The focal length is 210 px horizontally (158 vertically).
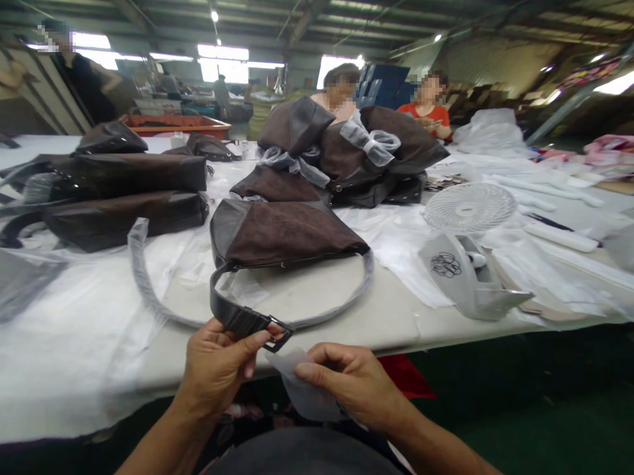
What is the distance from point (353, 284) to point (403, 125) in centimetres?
59.4

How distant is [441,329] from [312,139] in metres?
0.665

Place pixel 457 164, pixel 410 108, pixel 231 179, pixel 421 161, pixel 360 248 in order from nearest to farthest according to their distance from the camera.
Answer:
pixel 360 248 → pixel 421 161 → pixel 231 179 → pixel 457 164 → pixel 410 108

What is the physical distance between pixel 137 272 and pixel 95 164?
318 mm

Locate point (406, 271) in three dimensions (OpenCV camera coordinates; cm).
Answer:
(20.0, 10.4, 52.5)

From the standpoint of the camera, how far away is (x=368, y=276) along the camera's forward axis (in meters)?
0.450

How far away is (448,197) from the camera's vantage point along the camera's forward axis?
0.578 meters

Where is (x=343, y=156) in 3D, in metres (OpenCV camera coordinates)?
(0.074, -0.313, 0.623)

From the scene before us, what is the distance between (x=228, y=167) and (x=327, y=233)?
759mm

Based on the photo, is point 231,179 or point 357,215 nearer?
point 357,215

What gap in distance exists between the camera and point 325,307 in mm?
378

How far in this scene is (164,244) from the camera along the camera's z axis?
0.431m

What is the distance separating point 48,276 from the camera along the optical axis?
0.314m

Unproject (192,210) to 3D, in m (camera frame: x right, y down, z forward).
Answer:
(-0.309, -0.090, 0.464)

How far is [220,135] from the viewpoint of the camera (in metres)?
1.829

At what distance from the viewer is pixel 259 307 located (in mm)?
359

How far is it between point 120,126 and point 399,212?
99.4cm

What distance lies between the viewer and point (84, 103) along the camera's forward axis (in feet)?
5.515

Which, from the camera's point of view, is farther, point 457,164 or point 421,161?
point 457,164

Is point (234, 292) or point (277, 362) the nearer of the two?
point (277, 362)

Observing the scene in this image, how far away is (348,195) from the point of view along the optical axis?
699mm

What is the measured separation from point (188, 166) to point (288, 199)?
0.288 meters

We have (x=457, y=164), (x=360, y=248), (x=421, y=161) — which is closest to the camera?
(x=360, y=248)
